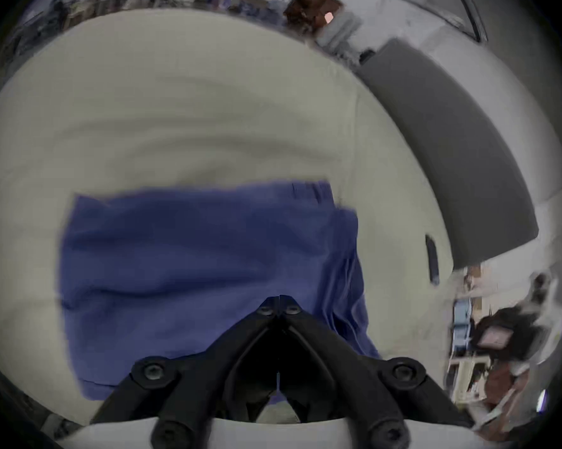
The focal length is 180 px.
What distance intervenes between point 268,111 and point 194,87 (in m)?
0.136

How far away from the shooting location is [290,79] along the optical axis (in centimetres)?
37.6

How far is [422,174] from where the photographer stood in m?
0.665

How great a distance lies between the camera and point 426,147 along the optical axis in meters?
0.642

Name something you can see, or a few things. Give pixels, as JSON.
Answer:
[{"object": "shirt", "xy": [202, 257]}, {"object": "dark phone", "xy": [431, 259]}]

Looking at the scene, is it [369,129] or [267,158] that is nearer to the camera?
[267,158]

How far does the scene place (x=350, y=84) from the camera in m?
0.689

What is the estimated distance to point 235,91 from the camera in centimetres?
25.4

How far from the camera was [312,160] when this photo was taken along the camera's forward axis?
27.6 centimetres

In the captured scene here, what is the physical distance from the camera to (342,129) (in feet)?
1.243

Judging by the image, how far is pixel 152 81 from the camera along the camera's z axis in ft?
0.583

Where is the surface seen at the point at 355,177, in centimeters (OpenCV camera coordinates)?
(14.6, -9.2, 32.6)

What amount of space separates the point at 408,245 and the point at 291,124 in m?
0.368

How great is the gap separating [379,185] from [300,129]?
220 mm

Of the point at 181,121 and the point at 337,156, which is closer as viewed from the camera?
the point at 181,121

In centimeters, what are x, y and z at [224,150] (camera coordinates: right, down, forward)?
(-7.0, -9.1, 20.3)

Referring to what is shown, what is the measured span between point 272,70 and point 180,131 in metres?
0.349

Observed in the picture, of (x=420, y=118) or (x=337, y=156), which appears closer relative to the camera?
(x=337, y=156)
